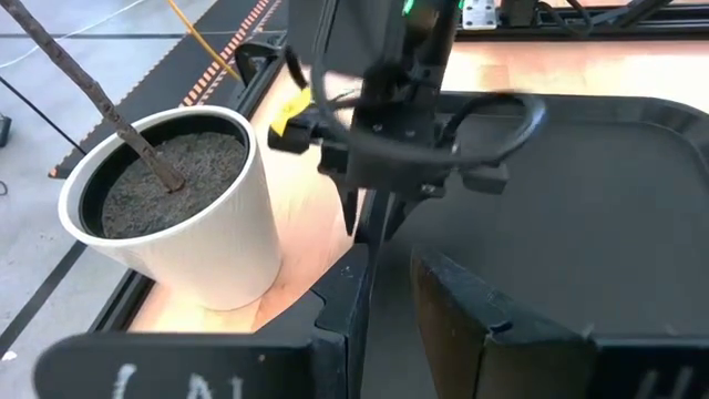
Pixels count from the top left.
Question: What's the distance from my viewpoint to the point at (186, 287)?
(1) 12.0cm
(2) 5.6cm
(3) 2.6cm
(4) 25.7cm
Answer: 4

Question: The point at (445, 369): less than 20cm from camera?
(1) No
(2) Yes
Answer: 2

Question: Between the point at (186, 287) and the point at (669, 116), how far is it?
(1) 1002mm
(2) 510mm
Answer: 2

